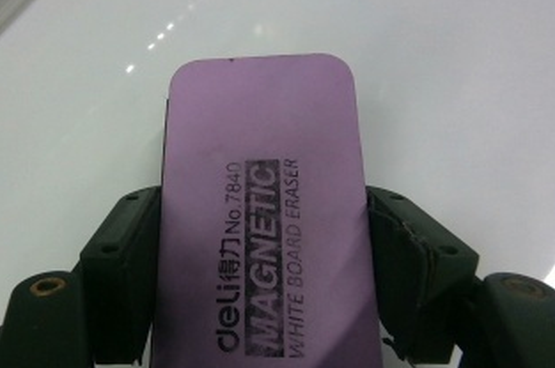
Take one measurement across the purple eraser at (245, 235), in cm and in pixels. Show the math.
Real size ≈ 4.3 cm
Edges: (162, 235), (367, 235)
Apparent size = 367 - 162 = 205 px
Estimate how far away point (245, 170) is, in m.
0.09
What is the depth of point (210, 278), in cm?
7.9
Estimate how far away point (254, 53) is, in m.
0.14
